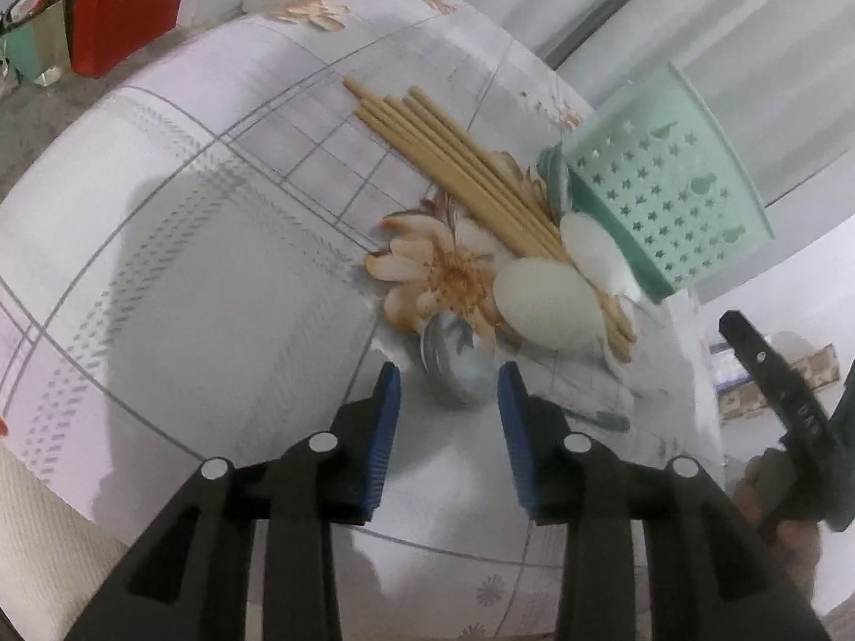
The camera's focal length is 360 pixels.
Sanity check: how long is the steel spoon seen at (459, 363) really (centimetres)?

3.8 centimetres

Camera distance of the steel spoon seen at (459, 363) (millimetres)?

131 millimetres

